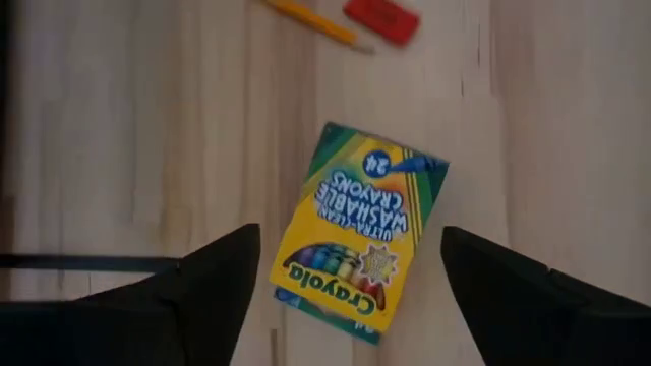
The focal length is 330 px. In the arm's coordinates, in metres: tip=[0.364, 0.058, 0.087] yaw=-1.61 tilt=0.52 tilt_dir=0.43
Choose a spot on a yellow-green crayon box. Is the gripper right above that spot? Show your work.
Yellow-green crayon box: at (361, 229)
Going straight down, the gripper lands at: (379, 235)
Gap right in the picture ≈ -0.010 m
Gap up in the picture ≈ 0.004 m
Picture right, in the arm's axes = (cos(yaw), sin(yaw)) = (cos(-1.61), sin(-1.61)) = (-0.039, -0.999)
Picture up, in the arm's axes = (-sin(yaw), cos(yaw)) = (0.999, -0.039)
Move = gap right × picture right + gap up × picture up = -0.010 × (-0.039, -0.999) + 0.004 × (0.999, -0.039) = (0.004, 0.010) m
Goal = tip + move = (0.364, 0.058) + (0.004, 0.010) = (0.368, 0.068) m
Distance to move = √(0.004² + 0.010²) = 0.011 m
Lined up (within 0.02 m)? 0.011 < 0.02, so yes
